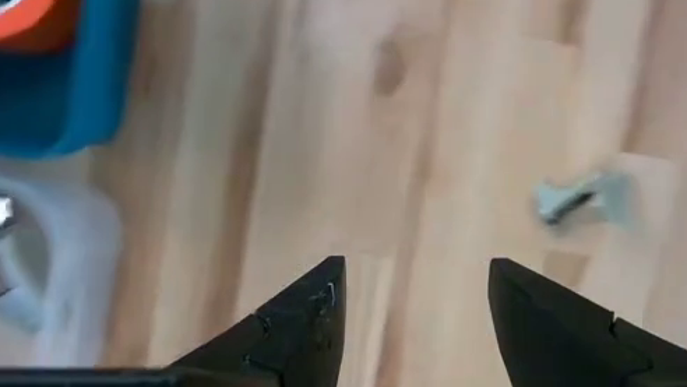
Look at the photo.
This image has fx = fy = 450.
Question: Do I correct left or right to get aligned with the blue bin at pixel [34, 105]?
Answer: left

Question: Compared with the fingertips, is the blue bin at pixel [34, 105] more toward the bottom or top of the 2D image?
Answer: top

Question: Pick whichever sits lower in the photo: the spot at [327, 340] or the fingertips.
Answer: the spot at [327, 340]

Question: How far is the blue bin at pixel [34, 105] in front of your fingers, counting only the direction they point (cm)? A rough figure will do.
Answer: 14 cm

